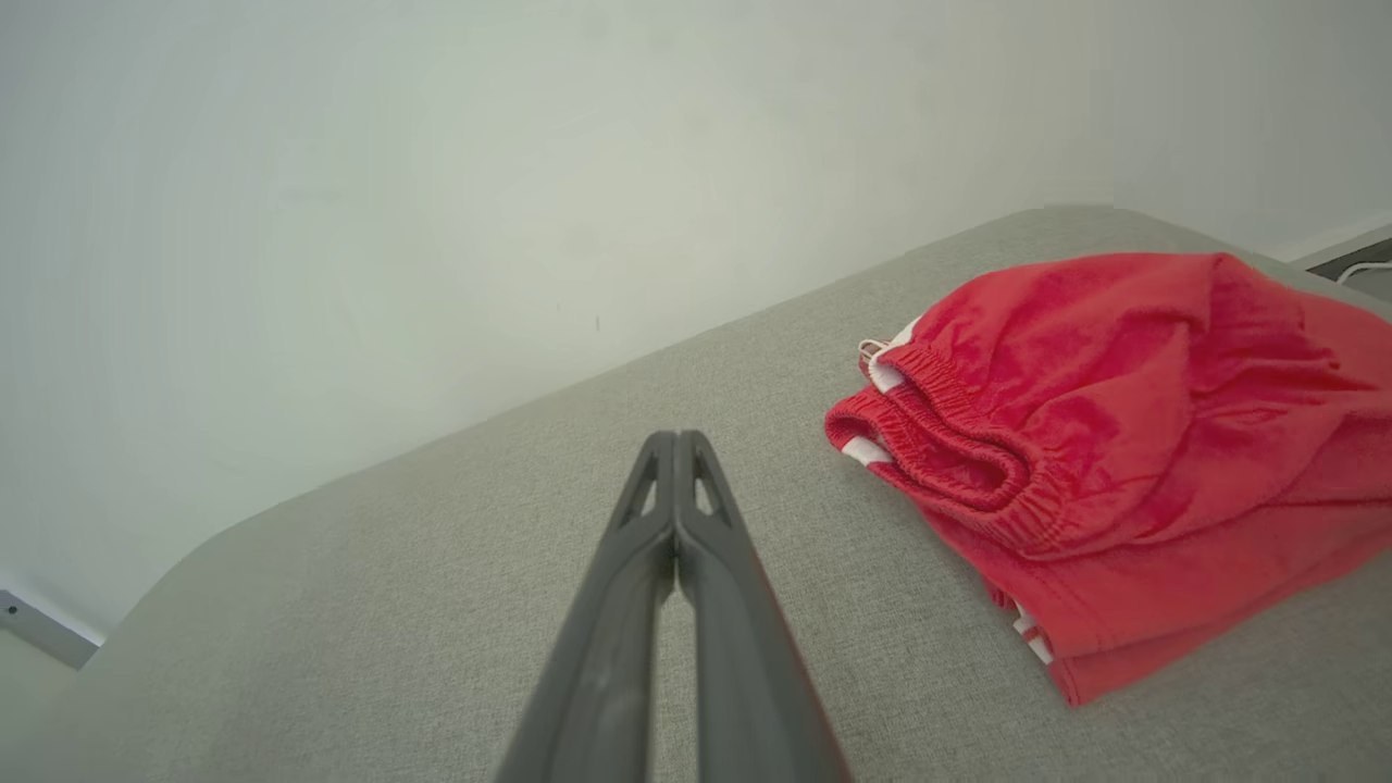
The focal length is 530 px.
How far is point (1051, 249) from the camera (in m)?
0.389
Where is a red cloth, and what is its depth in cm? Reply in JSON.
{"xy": [1123, 420], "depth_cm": 17.4}
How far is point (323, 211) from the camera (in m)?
0.544
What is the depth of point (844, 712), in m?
0.199
